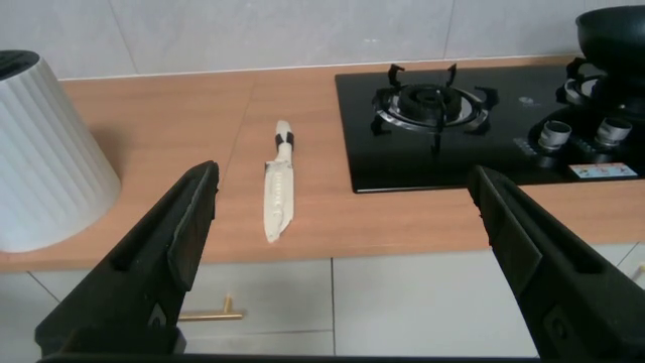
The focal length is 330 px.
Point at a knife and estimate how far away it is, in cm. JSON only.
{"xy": [277, 186], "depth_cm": 46.4}
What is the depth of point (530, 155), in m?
0.518
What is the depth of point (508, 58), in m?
0.848
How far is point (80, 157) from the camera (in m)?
0.410
